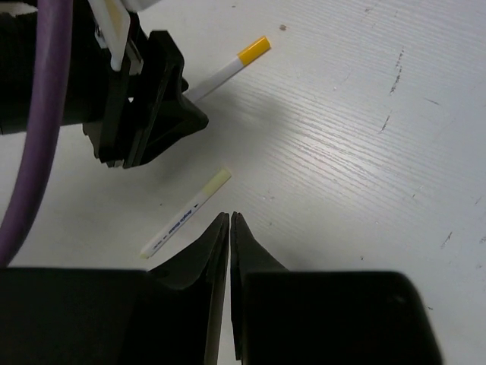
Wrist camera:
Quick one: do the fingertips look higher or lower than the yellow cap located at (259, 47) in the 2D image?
lower
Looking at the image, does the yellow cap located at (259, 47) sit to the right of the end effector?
yep
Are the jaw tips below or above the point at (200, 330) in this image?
above
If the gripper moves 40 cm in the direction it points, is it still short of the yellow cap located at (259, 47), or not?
nope
